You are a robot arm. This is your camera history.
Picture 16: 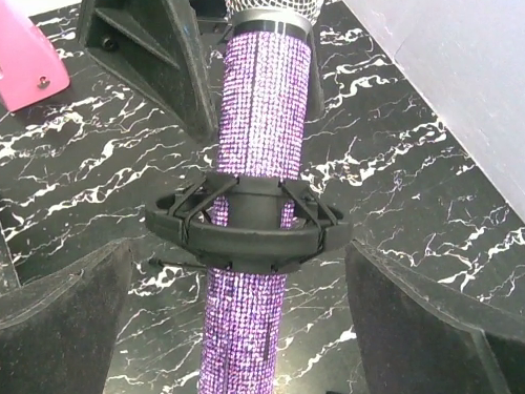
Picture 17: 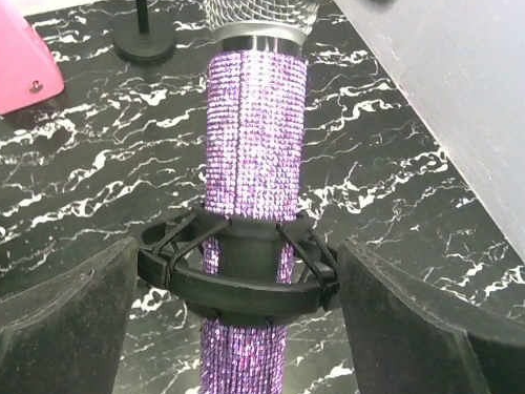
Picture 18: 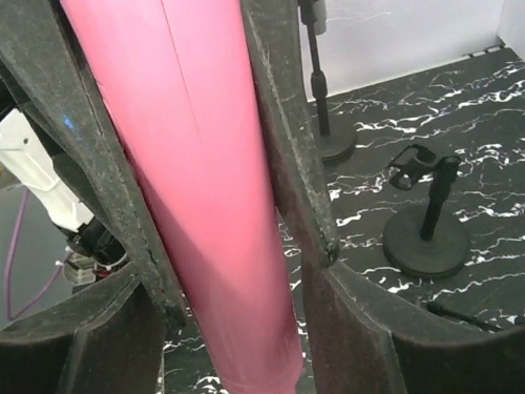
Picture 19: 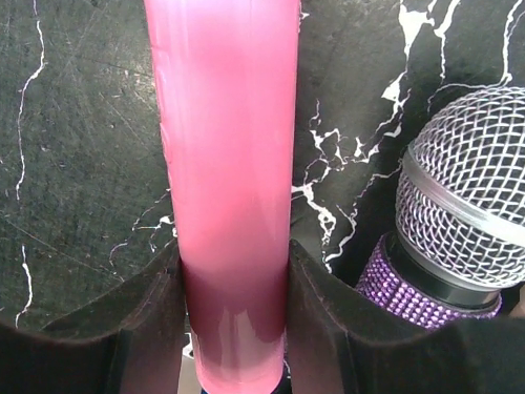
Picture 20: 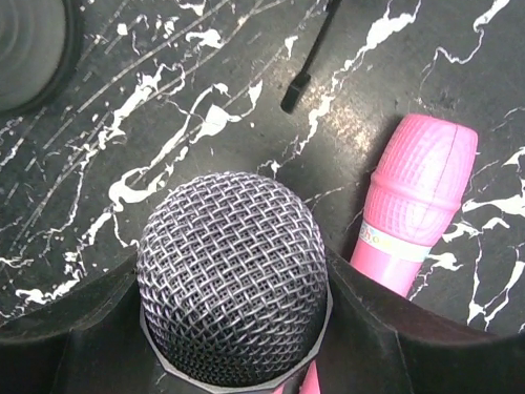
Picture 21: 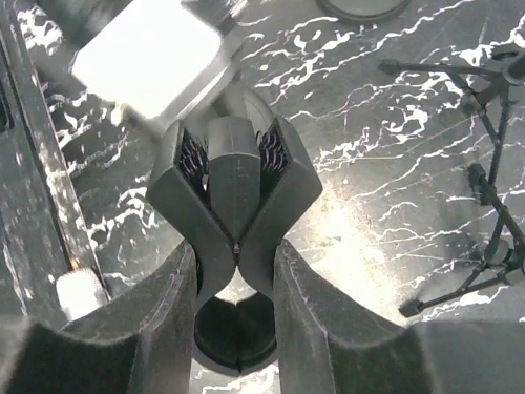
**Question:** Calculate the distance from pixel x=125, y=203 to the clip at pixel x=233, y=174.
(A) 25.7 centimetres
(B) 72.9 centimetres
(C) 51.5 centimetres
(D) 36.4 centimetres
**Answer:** D

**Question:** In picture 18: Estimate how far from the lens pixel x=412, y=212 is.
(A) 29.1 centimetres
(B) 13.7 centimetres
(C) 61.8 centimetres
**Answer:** C

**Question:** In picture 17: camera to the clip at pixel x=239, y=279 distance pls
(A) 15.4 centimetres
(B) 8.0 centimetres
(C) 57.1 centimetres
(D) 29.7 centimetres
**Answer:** A

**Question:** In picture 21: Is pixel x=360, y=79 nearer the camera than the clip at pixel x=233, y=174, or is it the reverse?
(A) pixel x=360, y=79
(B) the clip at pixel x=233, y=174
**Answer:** B

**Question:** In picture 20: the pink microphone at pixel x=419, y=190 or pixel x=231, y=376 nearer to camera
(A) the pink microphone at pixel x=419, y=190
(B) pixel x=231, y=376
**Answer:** B

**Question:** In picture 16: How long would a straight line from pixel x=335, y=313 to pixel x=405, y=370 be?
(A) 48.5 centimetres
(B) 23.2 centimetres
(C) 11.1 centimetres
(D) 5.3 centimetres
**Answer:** A

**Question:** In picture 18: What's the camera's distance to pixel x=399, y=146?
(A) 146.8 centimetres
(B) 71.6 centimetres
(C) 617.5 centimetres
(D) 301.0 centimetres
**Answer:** B

